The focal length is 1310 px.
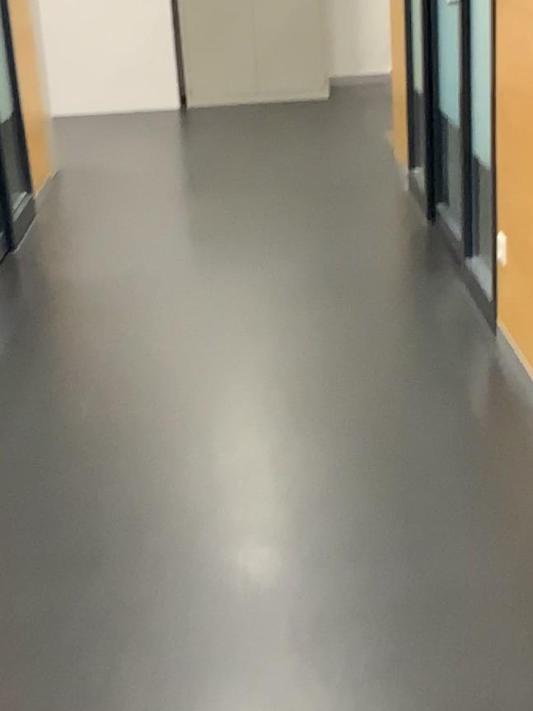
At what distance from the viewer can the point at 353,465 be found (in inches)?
134

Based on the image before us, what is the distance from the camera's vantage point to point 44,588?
2.90 metres

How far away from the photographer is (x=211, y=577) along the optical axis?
2.90m

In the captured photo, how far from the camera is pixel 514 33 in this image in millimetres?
3591

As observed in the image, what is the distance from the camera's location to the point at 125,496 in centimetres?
332

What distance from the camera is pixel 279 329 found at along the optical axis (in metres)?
4.47

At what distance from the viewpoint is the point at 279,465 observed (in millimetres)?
3436

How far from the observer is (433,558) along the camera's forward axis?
2919 mm
